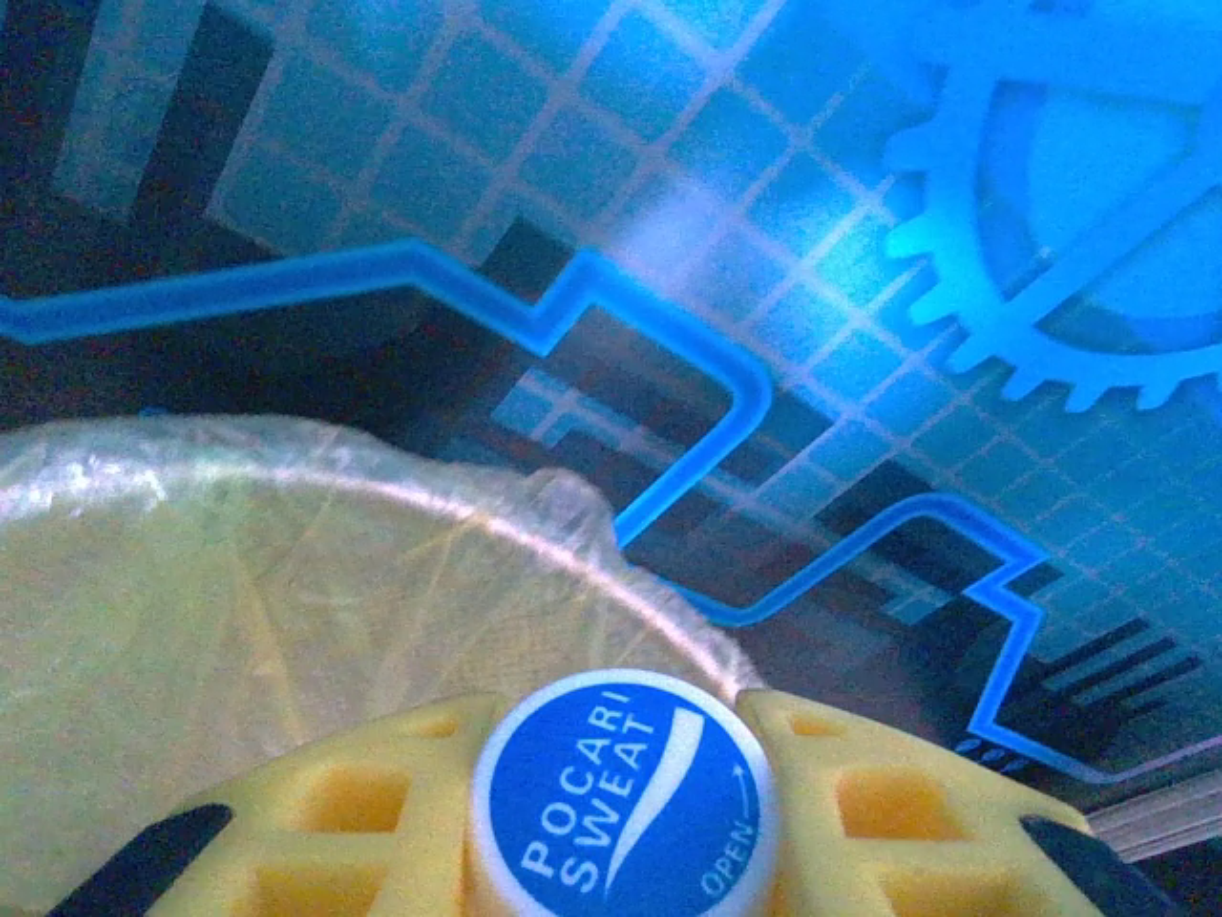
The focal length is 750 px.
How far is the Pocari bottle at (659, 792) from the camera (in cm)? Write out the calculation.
True size: about 2.9 cm
Endpoints: (472, 792), (770, 792)
Apparent size = 770 - 472 = 298 px
Depth = focal length * true size / apparent size = 750 * 2.9 / 298 = 7.3 cm
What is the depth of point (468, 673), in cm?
20.2
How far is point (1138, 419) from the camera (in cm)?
35.8
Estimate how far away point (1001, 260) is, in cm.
29.2
